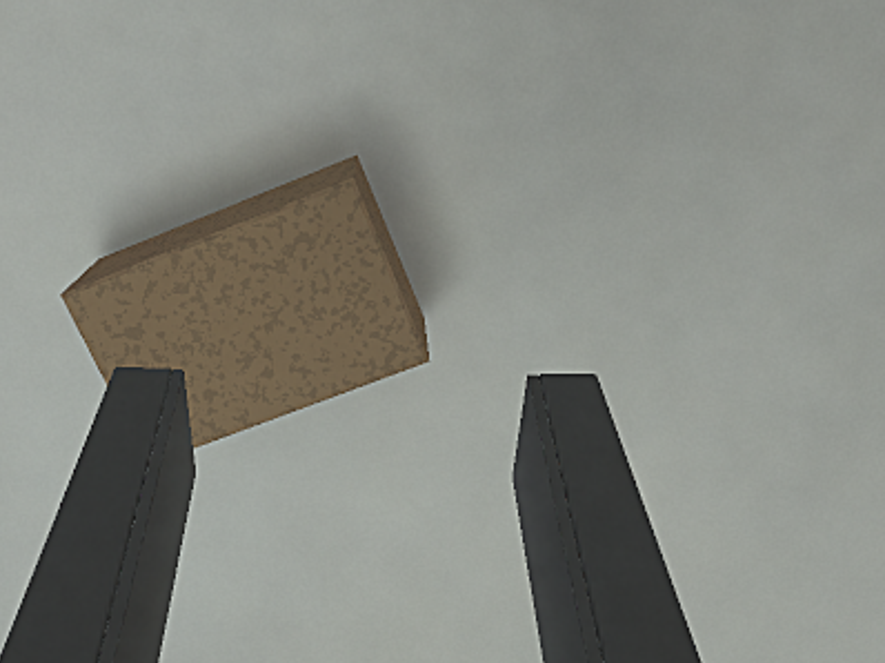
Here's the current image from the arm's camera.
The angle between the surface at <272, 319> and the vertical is 90 degrees.
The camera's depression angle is 70 degrees.
